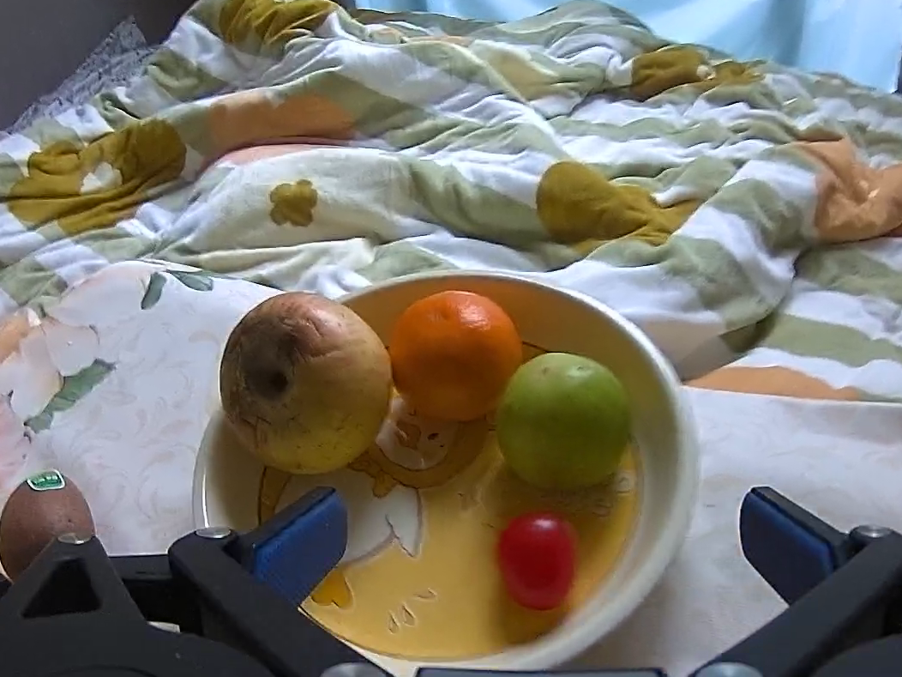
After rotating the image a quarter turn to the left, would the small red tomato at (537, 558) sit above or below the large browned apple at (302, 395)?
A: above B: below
A
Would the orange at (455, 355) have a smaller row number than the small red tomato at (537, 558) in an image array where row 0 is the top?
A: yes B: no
A
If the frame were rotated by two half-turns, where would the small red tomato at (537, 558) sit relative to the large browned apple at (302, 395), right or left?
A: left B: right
B
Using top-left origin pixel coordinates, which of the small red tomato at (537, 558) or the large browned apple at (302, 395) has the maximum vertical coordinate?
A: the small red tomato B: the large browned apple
A
